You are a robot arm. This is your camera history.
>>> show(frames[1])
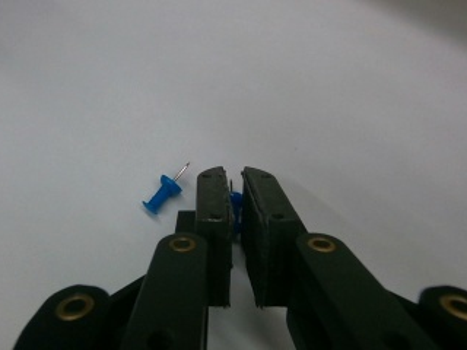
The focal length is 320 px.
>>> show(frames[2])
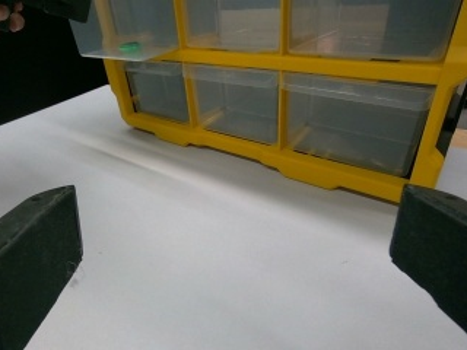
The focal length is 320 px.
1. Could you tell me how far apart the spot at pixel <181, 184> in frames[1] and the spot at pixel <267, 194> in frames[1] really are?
4.5cm.
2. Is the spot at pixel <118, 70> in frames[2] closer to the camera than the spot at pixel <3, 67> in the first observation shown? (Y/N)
N.
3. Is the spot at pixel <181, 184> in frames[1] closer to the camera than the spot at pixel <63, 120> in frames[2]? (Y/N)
Y.
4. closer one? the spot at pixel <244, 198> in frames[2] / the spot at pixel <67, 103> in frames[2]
The spot at pixel <244, 198> in frames[2].
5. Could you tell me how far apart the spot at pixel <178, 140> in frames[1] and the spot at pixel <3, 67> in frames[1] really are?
9.4cm.
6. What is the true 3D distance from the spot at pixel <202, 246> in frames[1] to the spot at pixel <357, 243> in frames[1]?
6.7cm.
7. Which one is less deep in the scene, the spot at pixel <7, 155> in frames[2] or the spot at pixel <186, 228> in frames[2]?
The spot at pixel <186, 228> in frames[2].
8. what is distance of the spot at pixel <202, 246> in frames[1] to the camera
6.5cm.
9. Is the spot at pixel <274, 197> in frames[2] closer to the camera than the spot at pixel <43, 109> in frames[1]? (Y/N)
N.
